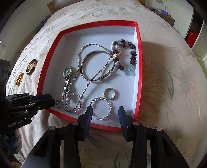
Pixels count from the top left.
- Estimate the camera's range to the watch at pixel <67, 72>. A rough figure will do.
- Its depth is about 16 centimeters.
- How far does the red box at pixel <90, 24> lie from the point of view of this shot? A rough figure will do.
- The depth is 15 centimeters.
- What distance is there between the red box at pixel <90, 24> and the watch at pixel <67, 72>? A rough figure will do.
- The distance is about 13 centimeters.
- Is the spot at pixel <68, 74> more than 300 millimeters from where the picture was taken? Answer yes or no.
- no
